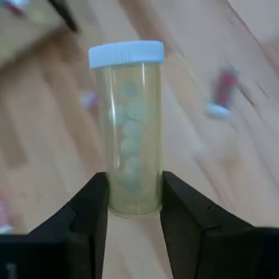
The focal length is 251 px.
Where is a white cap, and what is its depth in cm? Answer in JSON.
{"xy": [126, 54], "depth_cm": 8.3}
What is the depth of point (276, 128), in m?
0.320
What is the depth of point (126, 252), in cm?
36.2
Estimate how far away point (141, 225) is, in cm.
36.0
